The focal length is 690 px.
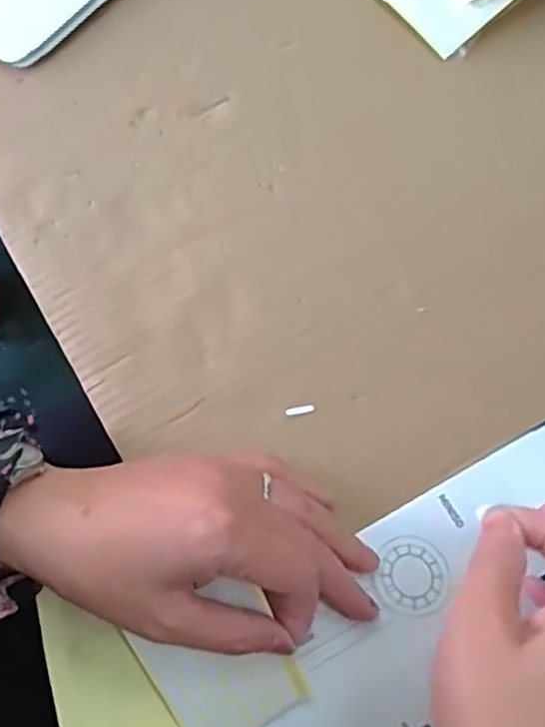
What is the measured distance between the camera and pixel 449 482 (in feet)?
1.301

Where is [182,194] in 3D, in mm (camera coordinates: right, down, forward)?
(-60, -106, 425)

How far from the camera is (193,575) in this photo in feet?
0.968

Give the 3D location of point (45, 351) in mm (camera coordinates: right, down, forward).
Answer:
(-370, -22, 1064)

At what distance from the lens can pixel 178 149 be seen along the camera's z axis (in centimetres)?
43.4

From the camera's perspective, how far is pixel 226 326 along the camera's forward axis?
1.319ft

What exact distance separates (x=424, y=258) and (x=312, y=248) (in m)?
0.069

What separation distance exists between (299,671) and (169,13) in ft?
1.365

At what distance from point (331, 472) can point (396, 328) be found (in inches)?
3.77

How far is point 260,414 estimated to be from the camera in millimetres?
388

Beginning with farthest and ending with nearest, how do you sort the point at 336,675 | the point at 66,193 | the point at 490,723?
the point at 66,193 → the point at 336,675 → the point at 490,723

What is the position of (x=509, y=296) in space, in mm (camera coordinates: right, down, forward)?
(136, -42, 443)

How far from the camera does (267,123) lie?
1.486 feet

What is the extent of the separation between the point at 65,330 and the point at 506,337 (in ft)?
0.848

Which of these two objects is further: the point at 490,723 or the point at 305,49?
the point at 305,49

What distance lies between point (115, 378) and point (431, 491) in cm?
18.3

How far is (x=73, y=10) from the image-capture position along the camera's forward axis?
17.50 inches

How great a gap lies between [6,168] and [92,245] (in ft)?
0.251

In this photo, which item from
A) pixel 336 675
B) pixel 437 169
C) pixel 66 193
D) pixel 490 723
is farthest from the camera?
pixel 437 169

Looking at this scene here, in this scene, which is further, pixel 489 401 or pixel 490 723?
pixel 489 401

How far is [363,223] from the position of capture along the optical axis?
443 millimetres

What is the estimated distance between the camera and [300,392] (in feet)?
1.300
